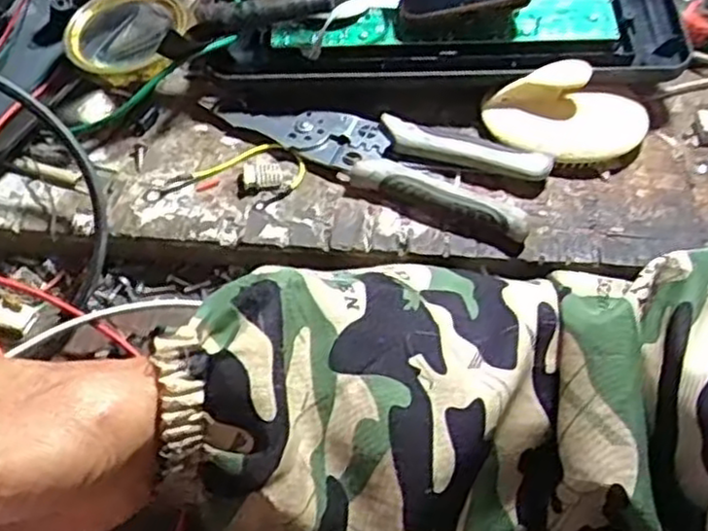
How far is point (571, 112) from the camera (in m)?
0.409
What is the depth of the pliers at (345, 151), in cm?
42.6
